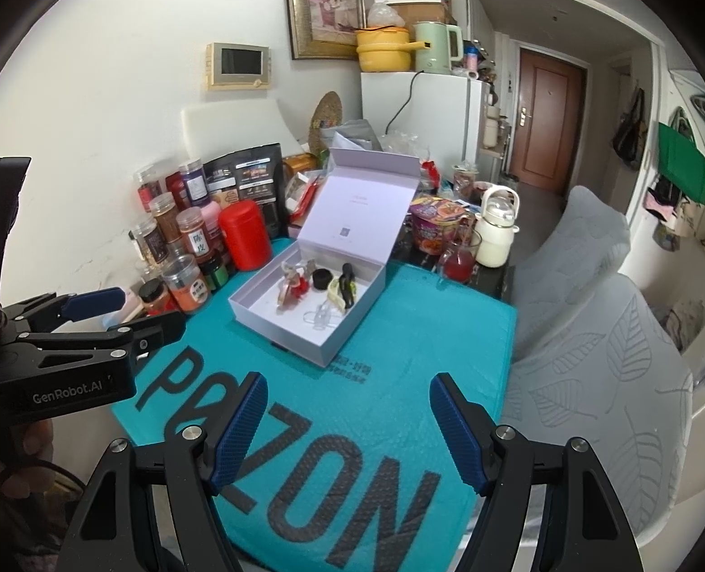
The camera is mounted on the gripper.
Input: The teal mailer at pixel 400,336 is how far from the camera?
Output: ~0.482 meters
Input: the depth at the surface at 394,464?
Output: ~0.316 meters
Input: What's the depth to the white kettle at pixel 495,233?
Output: ~0.562 meters
Input: What's the distance from my viewpoint to the noodle cup at pixel 434,226?
Output: ~0.613 meters
